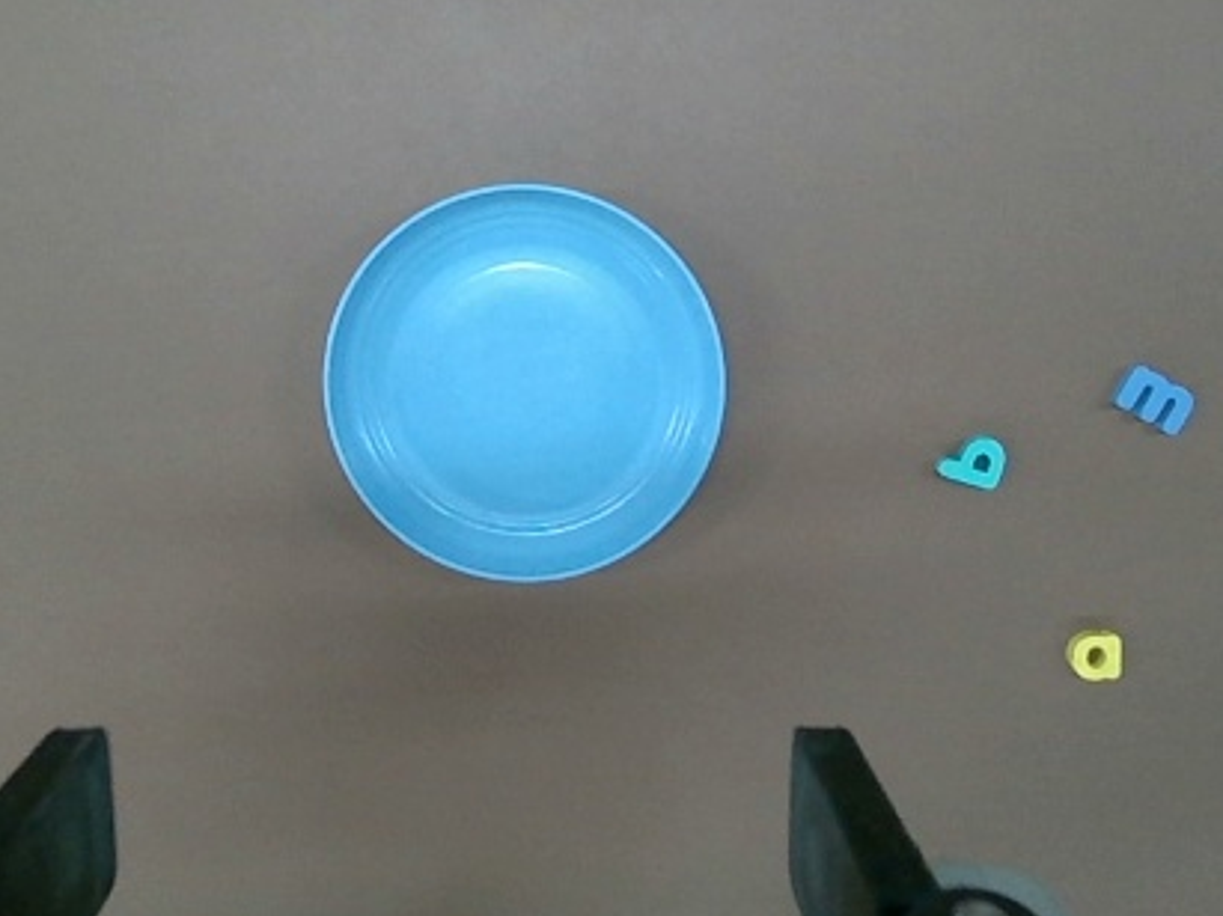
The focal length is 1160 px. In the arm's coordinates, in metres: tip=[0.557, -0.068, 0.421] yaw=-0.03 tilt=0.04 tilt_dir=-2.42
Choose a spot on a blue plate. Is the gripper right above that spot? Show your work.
Blue plate: pixel (522, 349)
Spot straight below the gripper: (532, 346)
Error right in the picture: about -0.006 m
Error up in the picture: about -0.001 m
Picture right, in the arm's axes = (cos(yaw), sin(yaw)) = (cos(-0.03), sin(-0.03)) = (1.000, -0.030)
Picture up, in the arm's axes = (-sin(yaw), cos(yaw)) = (0.030, 1.000)
Move = error right * picture right + error up * picture up = -0.006 * (1.000, -0.030) + (-0.001) * (0.030, 1.000) = (-0.006, -0.001) m
New position = tip + move = (0.557, -0.068) + (-0.006, -0.001) = (0.551, -0.069) m
Distance to move = sqrt((-0.006)^2 + (-0.001)^2) = 0.006 m
Lined up (within 0.02 m)? 0.006 < 0.02, so yes
